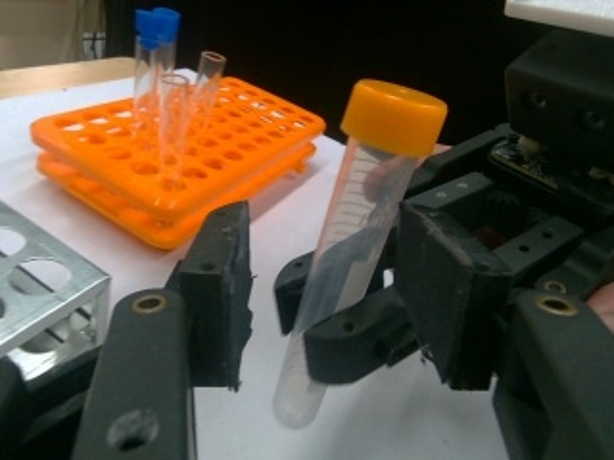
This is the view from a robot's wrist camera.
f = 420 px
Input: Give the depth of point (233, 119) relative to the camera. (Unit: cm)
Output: around 35.7 cm
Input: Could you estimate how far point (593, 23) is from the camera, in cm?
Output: around 11.4 cm
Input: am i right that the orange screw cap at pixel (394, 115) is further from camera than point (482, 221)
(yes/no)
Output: no
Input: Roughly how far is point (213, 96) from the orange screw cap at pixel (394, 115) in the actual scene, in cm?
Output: around 21.2 cm
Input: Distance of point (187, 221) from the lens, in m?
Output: around 0.270 m
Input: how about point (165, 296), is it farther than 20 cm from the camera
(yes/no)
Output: no
